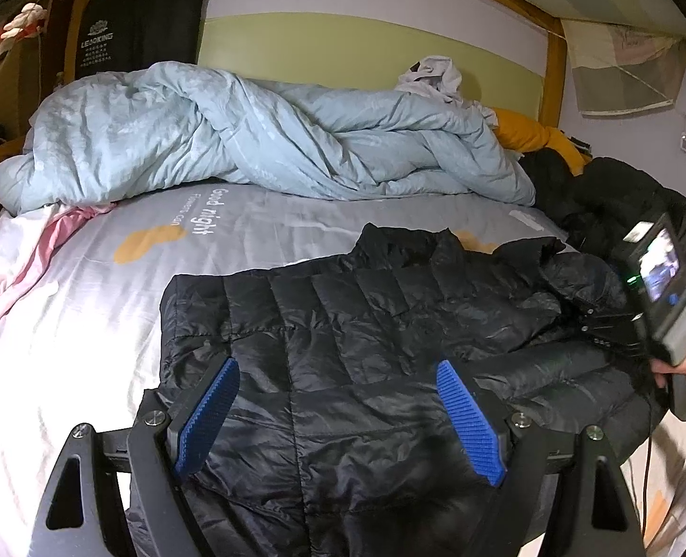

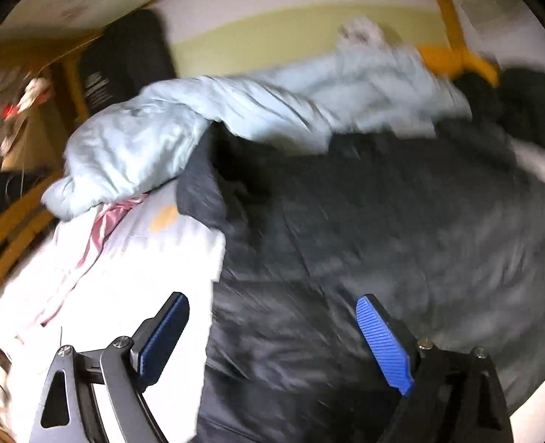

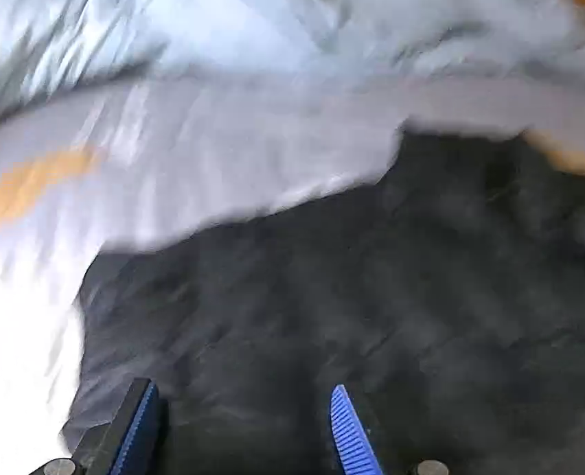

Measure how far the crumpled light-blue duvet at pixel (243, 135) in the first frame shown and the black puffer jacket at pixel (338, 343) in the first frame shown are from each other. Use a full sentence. In the real scene, the crumpled light-blue duvet at pixel (243, 135) in the first frame shown and the black puffer jacket at pixel (338, 343) in the first frame shown are separated by 0.503 m, point to point.
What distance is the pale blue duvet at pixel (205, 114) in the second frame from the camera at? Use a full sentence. The distance from the camera to the pale blue duvet at pixel (205, 114) in the second frame is 0.581 m.
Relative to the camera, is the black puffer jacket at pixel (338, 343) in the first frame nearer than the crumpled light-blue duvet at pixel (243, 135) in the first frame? Yes.
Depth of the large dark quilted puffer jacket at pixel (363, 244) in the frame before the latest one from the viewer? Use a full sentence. As far as I can tell, the large dark quilted puffer jacket at pixel (363, 244) in the frame before the latest one is 0.189 m from the camera.
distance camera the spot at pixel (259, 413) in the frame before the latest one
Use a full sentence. The z-distance from the camera to the spot at pixel (259, 413) in the frame before the latest one is 0.100 m.
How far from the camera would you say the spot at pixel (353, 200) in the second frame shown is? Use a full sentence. The spot at pixel (353, 200) in the second frame shown lies at roughly 0.247 m from the camera.
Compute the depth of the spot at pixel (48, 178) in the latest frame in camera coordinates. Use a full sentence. The spot at pixel (48, 178) in the latest frame appears at a camera distance of 0.362 m.
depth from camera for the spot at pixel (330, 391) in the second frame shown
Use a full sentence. Measured from the camera, the spot at pixel (330, 391) in the second frame shown is 0.106 m away.
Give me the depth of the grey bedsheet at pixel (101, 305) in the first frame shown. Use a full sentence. The grey bedsheet at pixel (101, 305) in the first frame shown sits 0.263 m from the camera.
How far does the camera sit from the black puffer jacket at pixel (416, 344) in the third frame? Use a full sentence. The black puffer jacket at pixel (416, 344) in the third frame lies at roughly 0.190 m from the camera.
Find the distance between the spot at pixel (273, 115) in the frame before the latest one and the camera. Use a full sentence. The camera sees the spot at pixel (273, 115) in the frame before the latest one at a depth of 0.524 m.
